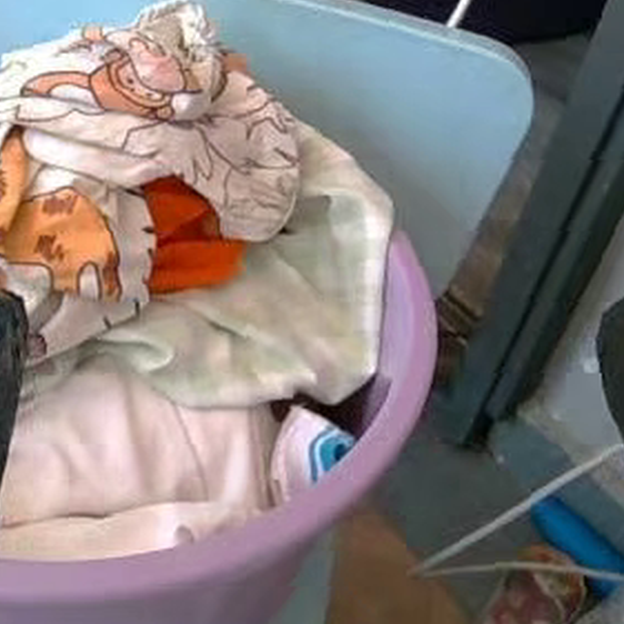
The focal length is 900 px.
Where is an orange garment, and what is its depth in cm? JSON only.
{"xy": [194, 256], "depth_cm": 43.9}
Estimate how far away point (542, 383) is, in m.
1.060
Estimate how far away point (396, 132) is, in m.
0.554
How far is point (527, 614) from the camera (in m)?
0.940
